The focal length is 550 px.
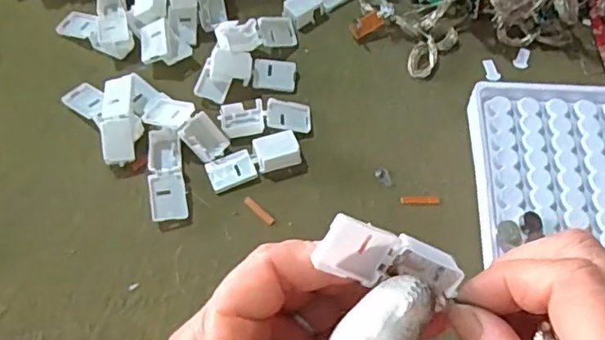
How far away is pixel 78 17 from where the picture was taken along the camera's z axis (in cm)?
38.0

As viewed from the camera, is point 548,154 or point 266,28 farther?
point 266,28

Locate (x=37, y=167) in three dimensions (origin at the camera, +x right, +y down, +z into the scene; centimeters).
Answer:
(-15.7, -0.1, 32.7)

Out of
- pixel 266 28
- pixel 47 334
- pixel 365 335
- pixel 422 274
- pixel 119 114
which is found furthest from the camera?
pixel 266 28

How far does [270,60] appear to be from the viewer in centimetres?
35.7

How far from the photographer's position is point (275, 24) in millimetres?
366

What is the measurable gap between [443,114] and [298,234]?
123 mm

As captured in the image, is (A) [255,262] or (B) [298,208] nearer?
(A) [255,262]

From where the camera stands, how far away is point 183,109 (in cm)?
32.6

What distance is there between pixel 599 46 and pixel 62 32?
36.5 cm

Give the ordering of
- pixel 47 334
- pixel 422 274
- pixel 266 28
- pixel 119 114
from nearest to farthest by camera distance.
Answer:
pixel 422 274 → pixel 47 334 → pixel 119 114 → pixel 266 28

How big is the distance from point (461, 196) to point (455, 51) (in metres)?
0.111

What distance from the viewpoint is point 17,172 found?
32.5cm

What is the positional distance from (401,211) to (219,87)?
0.137 m

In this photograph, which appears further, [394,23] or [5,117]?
[394,23]

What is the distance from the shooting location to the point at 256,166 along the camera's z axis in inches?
12.75

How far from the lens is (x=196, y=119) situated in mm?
322

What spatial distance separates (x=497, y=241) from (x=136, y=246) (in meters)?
0.190

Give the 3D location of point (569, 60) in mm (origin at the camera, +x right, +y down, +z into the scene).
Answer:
(180, -74, 372)

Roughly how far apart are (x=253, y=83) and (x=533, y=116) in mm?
169

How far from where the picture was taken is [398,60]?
14.48 inches

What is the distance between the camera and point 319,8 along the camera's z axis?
0.386 m

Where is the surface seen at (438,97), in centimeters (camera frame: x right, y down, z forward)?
(8.8, -4.7, 35.5)
